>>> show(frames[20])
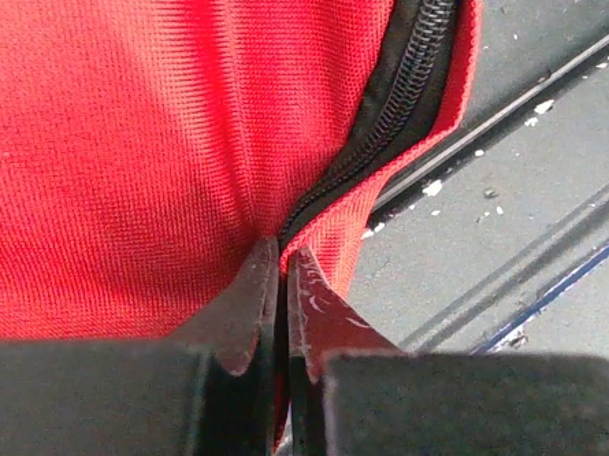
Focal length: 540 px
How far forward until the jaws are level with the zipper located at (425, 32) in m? 0.044 meters
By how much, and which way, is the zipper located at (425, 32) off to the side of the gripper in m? 0.039 meters right
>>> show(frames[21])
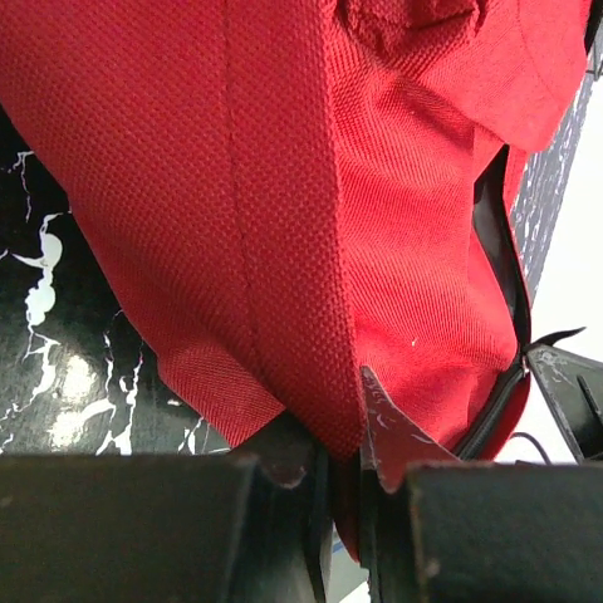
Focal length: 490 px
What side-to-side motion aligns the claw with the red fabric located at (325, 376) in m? 0.003 meters left
